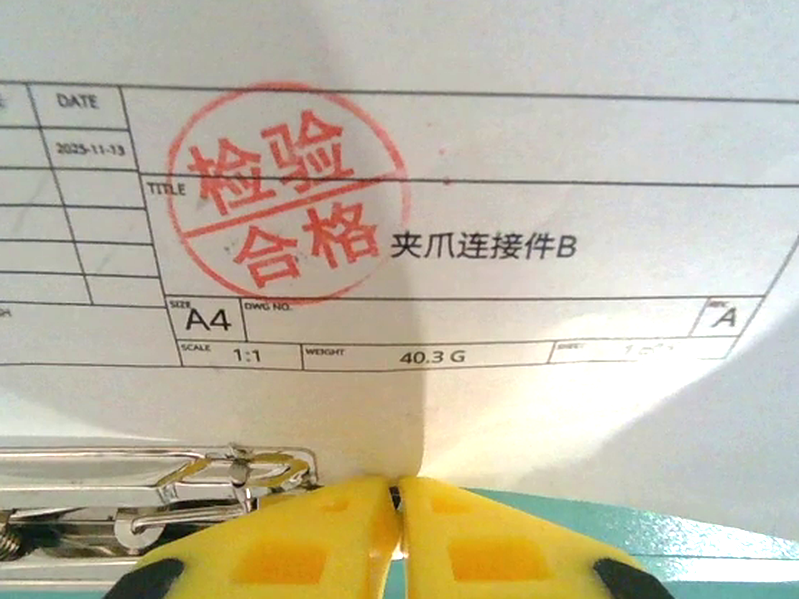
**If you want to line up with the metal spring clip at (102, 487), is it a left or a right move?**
left

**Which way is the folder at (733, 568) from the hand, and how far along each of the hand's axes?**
right: 6.8 centimetres, then down: 2.7 centimetres, then forward: 0.9 centimetres

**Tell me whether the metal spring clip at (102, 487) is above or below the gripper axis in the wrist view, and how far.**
up: 0.6 centimetres

